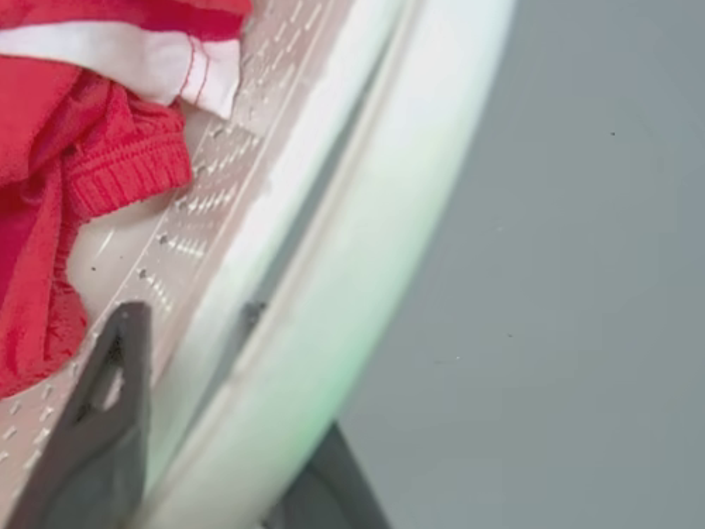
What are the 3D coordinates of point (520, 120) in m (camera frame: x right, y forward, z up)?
(0.102, 0.474, 0.091)

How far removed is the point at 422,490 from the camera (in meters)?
0.431

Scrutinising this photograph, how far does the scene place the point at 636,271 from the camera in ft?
1.596

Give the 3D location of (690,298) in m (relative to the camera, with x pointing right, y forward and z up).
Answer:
(0.208, 0.495, -0.022)

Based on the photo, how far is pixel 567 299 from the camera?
472 mm

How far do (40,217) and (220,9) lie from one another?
0.255 feet

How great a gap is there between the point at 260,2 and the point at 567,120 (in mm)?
321

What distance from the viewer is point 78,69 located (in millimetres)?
174

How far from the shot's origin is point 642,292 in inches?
19.15

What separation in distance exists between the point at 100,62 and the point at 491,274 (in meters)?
0.324

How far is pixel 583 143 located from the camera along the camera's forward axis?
484 mm

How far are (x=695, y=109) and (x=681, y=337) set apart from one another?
14.8cm

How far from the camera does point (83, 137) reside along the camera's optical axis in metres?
0.185

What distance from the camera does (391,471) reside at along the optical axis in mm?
427

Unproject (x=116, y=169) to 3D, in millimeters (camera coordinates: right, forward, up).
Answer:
(-66, 187, 27)

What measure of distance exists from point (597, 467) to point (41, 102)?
0.409m

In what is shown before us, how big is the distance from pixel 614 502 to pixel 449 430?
4.47 inches

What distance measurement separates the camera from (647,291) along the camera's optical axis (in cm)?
48.8
